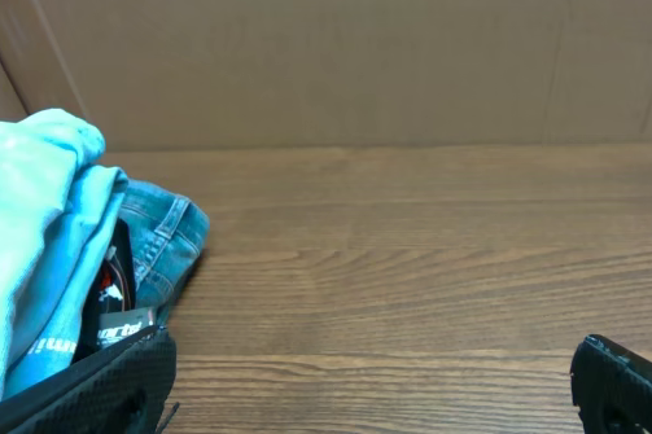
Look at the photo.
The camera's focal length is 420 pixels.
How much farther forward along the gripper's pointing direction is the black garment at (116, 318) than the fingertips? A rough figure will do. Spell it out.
one hundred twenty-three millimetres

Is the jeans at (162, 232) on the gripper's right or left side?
left

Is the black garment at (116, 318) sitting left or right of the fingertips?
left

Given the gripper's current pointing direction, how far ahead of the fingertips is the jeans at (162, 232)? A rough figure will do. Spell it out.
two hundred nineteen millimetres

